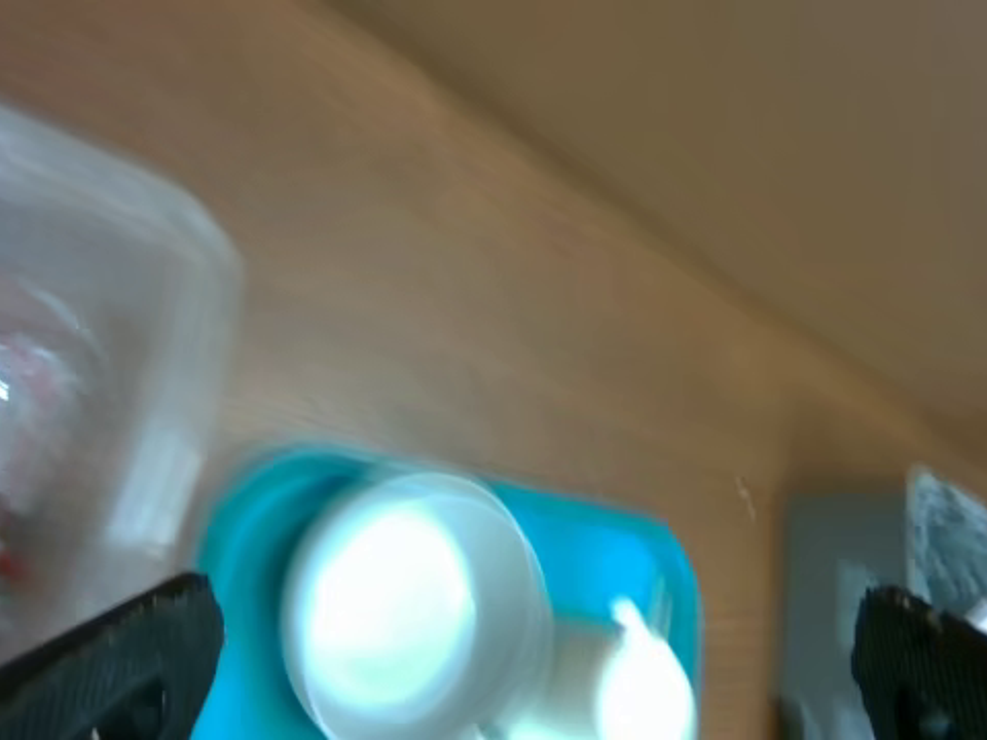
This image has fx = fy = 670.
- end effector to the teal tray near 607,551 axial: 248 millimeters
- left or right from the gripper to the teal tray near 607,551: right
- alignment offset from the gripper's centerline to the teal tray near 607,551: right 42 millimeters; down 207 millimeters
